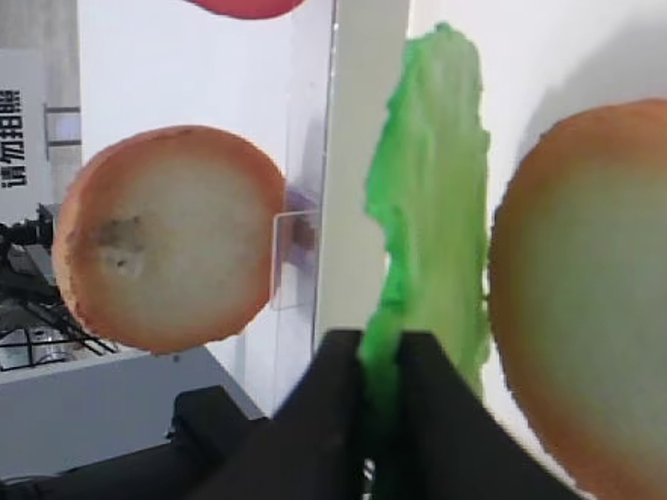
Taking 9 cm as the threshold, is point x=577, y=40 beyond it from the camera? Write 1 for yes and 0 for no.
1
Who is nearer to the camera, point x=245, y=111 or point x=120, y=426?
The nearer one is point x=245, y=111.
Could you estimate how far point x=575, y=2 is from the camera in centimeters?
Roughly 18.7 cm from the viewpoint.
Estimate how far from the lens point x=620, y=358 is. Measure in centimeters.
Around 16.5 cm.
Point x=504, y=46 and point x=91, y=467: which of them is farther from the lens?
I think point x=91, y=467.
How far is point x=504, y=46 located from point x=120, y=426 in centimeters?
That's roughly 81.8 cm.
